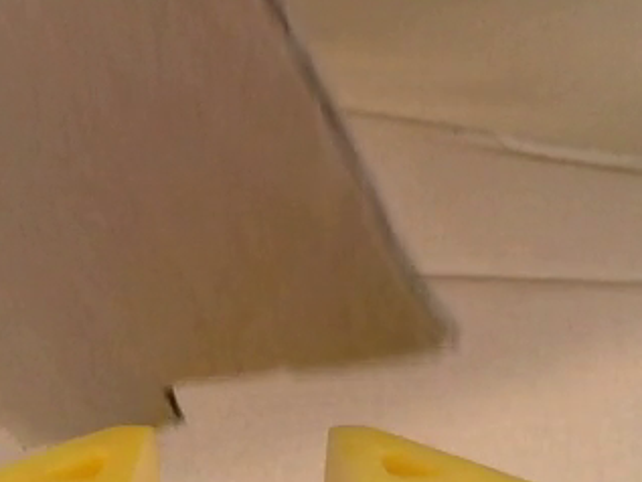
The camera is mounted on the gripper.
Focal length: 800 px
Q: Which is nearer in depth, point <460, 410> or point <355, 476>?
A: Point <355, 476>.
Q: How far away from the viewer does point <290, 444> sit, in centimetres?
A: 23.4cm.
Q: For this image, determine the depth of point <203, 446>. (in centimetres)
A: 21.8cm.
Q: Find the distance between point <207, 470> and the camera. (in centimetres)
A: 21.8cm.
Q: what depth is point <436, 213> at
(in centimetres)
A: 26.5cm.
Q: Estimate the camera's range to point <312, 379>. (in centimetres)
A: 23.9cm.
